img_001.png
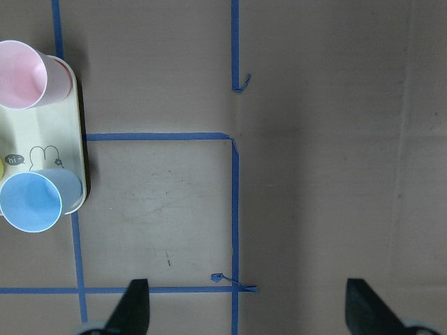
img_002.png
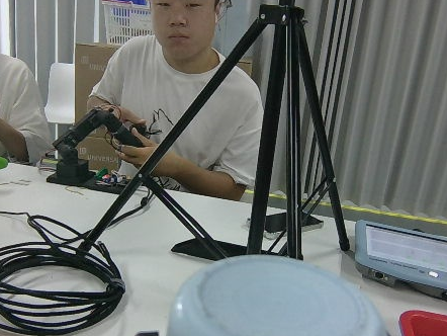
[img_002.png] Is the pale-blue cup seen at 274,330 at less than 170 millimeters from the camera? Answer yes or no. yes
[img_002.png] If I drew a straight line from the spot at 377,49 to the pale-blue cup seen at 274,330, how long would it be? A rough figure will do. 3253 millimeters
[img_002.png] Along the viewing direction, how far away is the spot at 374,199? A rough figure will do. 3352 millimeters
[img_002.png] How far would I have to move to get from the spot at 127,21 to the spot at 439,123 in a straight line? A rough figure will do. 2089 millimeters
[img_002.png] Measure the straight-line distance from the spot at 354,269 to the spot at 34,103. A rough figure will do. 1227 millimeters
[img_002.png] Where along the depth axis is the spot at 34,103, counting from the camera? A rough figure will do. 1600 millimeters
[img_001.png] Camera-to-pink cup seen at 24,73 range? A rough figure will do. 435 millimeters
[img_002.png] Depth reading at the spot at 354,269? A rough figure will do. 834 millimeters
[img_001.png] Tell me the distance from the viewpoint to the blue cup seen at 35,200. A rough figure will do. 449 millimeters
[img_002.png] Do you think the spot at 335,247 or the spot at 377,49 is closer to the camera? the spot at 335,247
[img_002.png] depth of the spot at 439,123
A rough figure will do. 3125 millimeters
